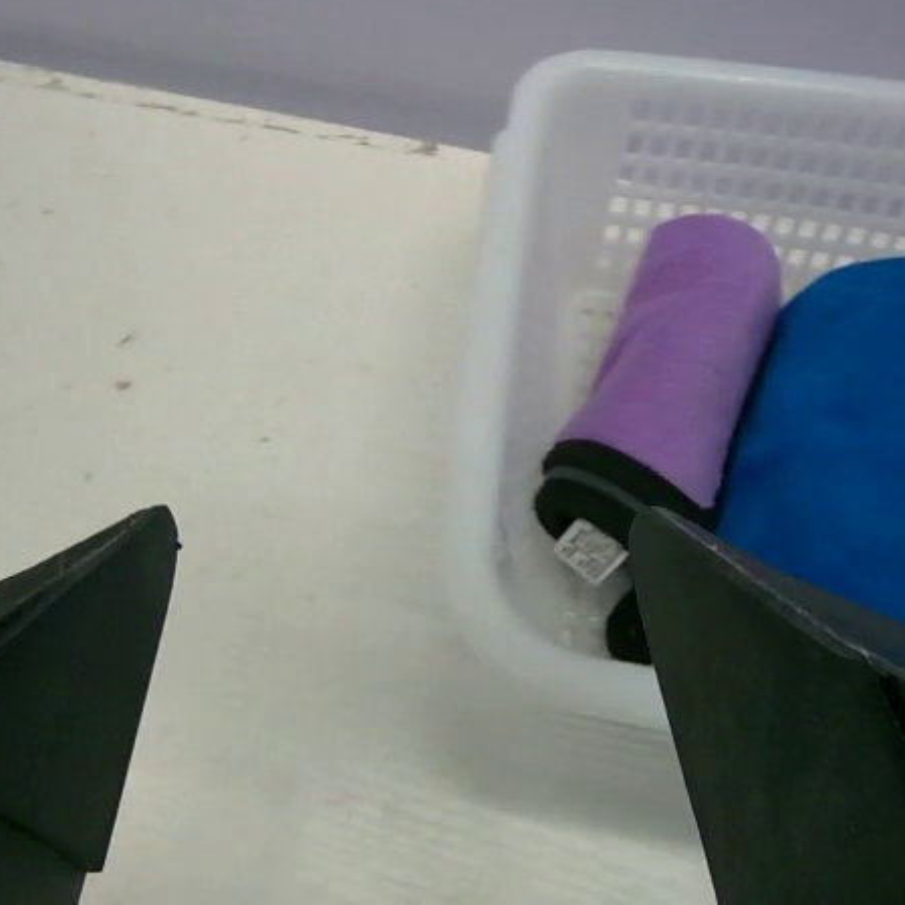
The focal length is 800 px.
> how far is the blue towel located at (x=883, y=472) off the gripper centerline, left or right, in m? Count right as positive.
0.148
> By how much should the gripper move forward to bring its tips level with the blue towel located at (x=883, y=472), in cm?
6.5
